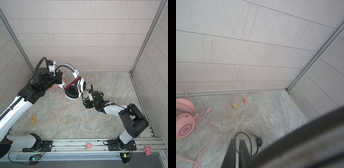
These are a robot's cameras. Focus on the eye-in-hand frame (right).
**I need to know which is nearer the camera, the spot at 268,100 or the spot at 261,142.**
the spot at 261,142

**I need to know which is nearer the camera, the spot at 182,25 or the spot at 251,74.**
the spot at 182,25

**I need to know which is nearer the camera, the spot at 314,33 or the spot at 178,147.**
the spot at 178,147

**Guess how far the spot at 284,43 is from the lens. No need to be exact.**
598 mm

**In three-dimensional space, how far apart are the spot at 178,147 and the spot at 261,142? No need to be exact.**
385 mm

